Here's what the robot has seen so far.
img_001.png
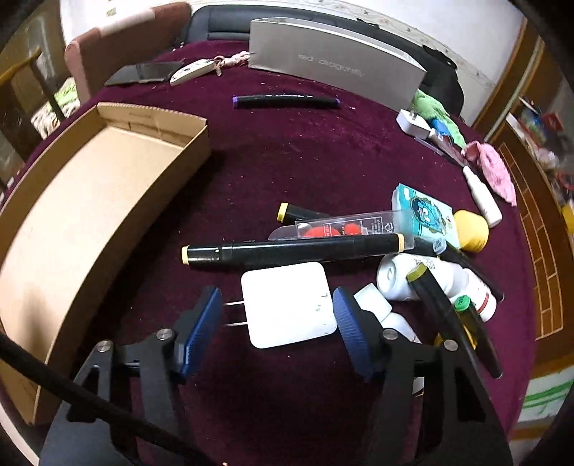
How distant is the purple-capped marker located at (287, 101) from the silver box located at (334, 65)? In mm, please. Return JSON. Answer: {"estimate_mm": 123}
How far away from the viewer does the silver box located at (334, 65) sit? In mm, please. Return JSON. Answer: {"estimate_mm": 258}
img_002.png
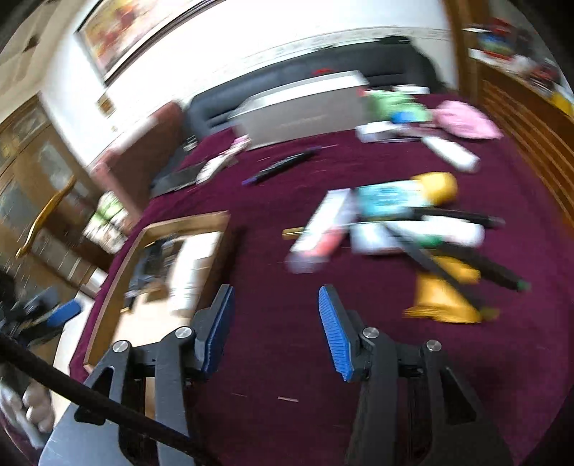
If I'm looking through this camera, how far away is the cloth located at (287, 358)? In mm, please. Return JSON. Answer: {"estimate_mm": 188}
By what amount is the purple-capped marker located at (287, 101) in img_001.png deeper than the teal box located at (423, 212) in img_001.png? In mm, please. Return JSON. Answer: {"estimate_mm": 71}
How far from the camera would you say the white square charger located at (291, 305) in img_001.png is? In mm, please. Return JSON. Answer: {"estimate_mm": 114}
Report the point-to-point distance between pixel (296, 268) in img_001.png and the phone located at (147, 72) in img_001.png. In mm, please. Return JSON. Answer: {"estimate_mm": 436}
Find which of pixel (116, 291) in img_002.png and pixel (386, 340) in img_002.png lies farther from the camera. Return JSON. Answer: {"estimate": "pixel (116, 291) in img_002.png"}
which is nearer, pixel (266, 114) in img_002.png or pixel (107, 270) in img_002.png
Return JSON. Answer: {"estimate": "pixel (266, 114) in img_002.png"}
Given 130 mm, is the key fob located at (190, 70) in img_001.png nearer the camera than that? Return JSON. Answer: {"estimate": false}
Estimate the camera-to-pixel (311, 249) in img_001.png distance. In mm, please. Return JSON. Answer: {"estimate_mm": 129}
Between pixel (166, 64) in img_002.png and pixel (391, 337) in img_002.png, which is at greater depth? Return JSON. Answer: {"estimate": "pixel (166, 64) in img_002.png"}
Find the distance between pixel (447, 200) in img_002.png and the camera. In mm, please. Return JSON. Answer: {"estimate_mm": 210}
